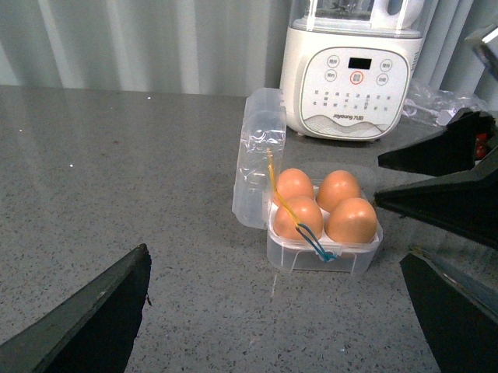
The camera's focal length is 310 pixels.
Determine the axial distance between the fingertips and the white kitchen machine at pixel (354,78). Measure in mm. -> 393
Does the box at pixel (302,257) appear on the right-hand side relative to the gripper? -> Yes
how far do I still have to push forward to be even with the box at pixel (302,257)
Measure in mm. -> 126
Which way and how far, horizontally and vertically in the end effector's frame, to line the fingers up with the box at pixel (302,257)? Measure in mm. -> right by 37; down by 114
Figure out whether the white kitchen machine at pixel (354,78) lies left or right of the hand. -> right
